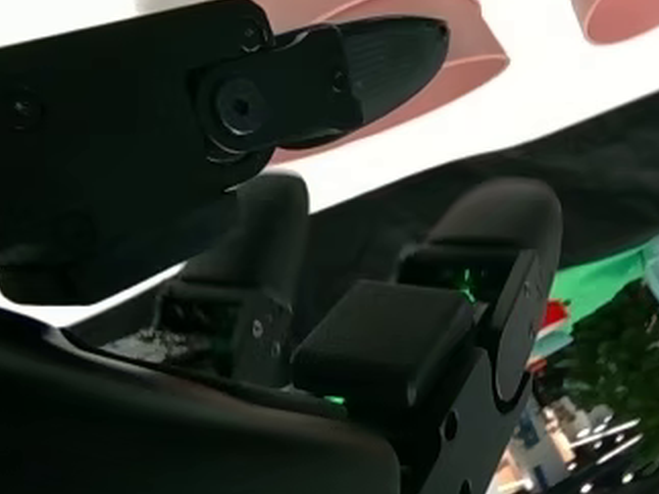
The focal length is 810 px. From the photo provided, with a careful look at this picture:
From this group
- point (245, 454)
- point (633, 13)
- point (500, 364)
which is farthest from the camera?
point (633, 13)

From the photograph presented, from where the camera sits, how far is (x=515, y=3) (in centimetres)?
47.6

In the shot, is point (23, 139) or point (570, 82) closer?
point (23, 139)

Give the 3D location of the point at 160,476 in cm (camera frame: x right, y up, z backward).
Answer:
(-1.4, -1.9, -6.7)

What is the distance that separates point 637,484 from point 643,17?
5.88 meters

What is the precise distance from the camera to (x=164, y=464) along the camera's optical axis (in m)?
0.07

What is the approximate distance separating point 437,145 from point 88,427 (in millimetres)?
599

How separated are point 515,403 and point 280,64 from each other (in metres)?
0.07

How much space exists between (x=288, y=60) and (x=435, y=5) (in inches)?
8.69

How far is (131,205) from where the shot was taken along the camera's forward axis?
8.6 cm

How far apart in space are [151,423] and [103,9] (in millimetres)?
283

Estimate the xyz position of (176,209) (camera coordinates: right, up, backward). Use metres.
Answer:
(-0.016, 0.004, -0.091)

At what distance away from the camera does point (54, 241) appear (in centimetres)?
8.1

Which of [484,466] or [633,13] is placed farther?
[633,13]

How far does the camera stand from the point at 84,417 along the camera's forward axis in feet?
0.21

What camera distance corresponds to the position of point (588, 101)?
0.72 meters

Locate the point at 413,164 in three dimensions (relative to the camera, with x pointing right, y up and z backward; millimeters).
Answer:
(70, 68, -662)

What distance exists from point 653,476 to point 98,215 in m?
6.21

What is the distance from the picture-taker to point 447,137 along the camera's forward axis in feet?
2.09

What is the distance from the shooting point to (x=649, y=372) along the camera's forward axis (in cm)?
395.0

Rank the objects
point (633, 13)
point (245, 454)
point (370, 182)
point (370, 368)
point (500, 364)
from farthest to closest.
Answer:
1. point (370, 182)
2. point (633, 13)
3. point (500, 364)
4. point (370, 368)
5. point (245, 454)

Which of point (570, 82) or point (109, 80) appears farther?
point (570, 82)

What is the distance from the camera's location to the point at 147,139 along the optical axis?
87 mm
